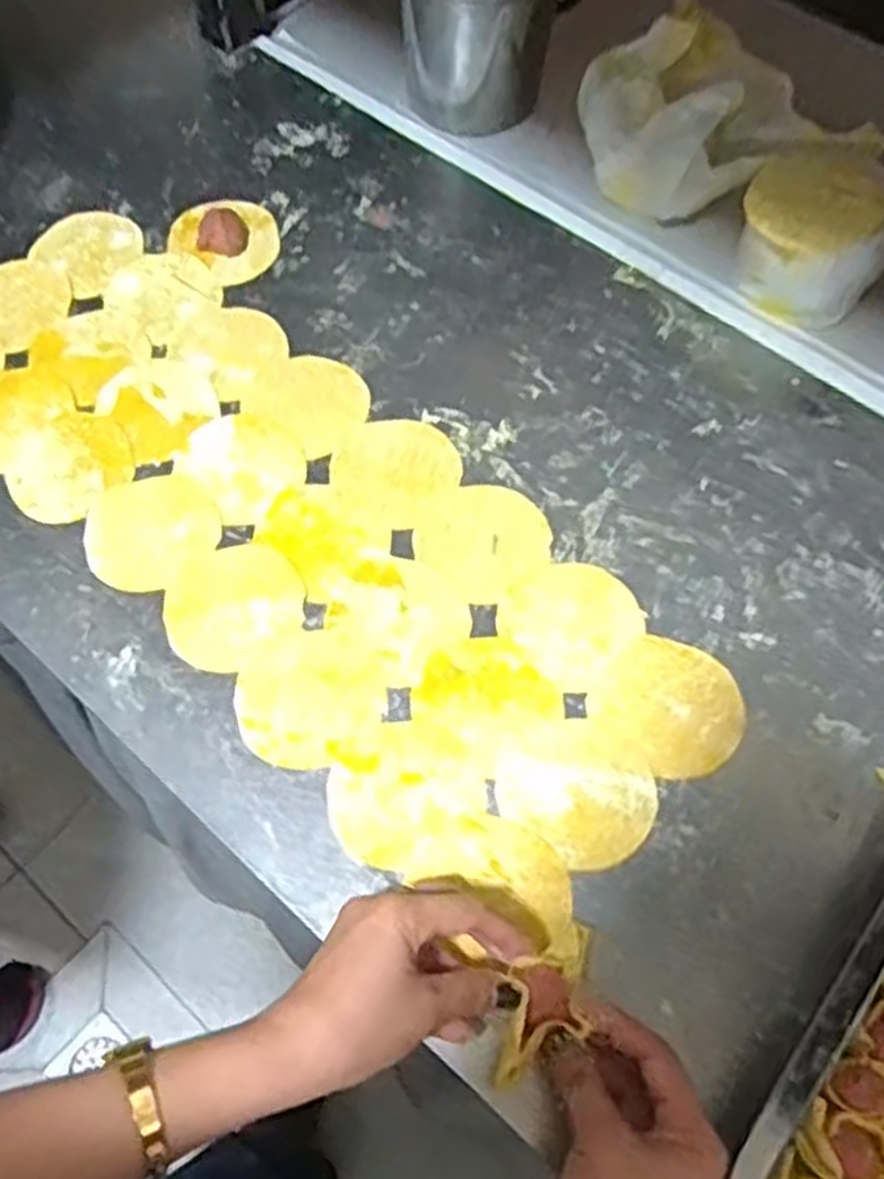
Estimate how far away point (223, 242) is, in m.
0.706
